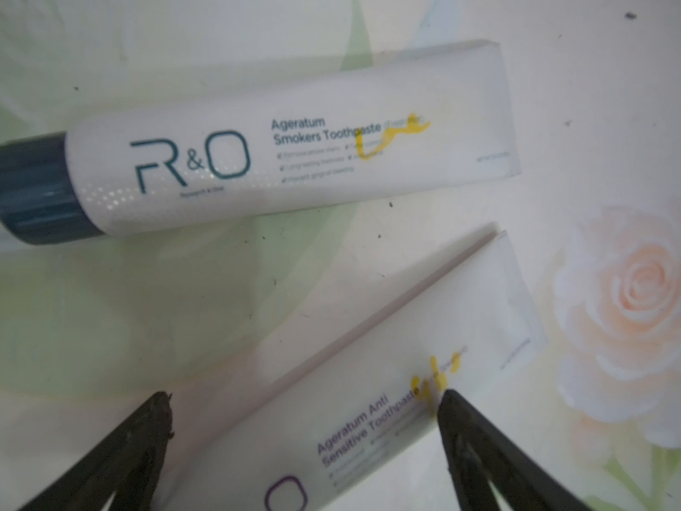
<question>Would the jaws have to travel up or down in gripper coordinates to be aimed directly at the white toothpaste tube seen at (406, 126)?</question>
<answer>Up</answer>
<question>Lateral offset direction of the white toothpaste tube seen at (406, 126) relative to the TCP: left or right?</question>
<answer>Right</answer>
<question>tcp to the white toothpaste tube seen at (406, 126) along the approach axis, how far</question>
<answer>Around 39 millimeters</answer>
